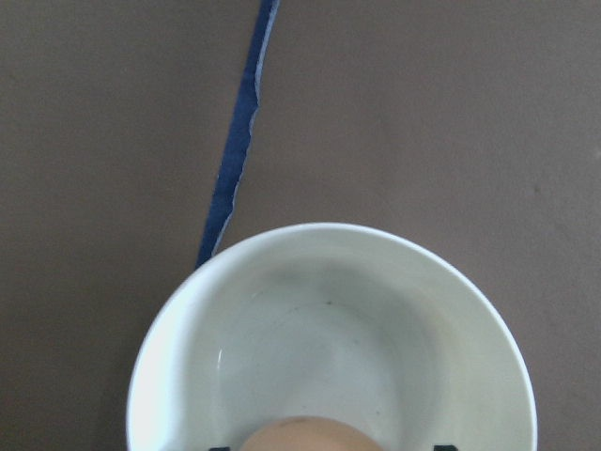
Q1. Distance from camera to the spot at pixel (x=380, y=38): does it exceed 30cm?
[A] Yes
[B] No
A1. [B] No

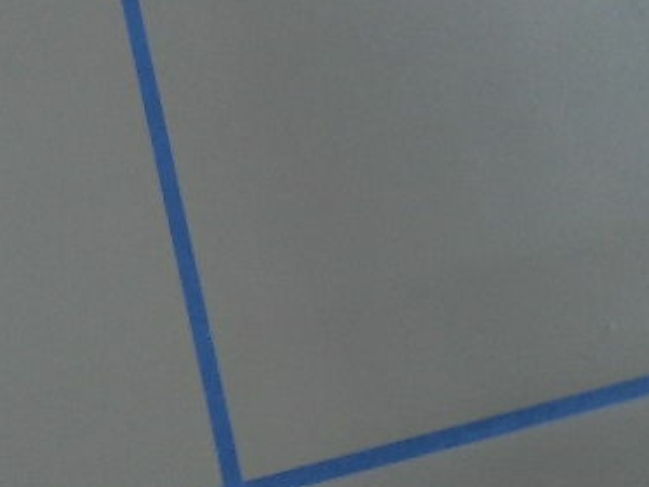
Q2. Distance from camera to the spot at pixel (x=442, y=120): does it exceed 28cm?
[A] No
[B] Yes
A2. [B] Yes

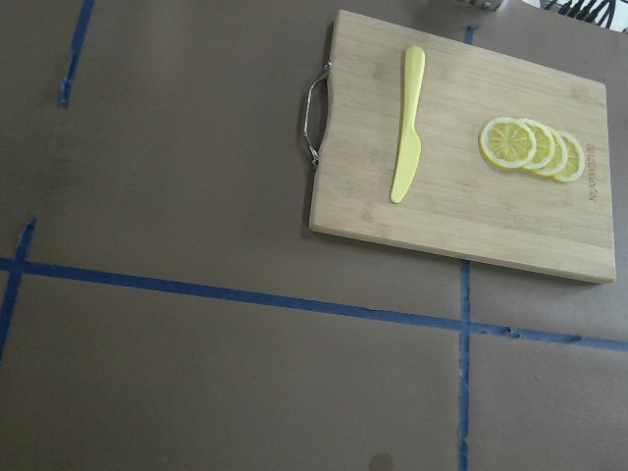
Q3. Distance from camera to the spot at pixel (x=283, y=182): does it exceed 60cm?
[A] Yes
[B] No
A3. [B] No

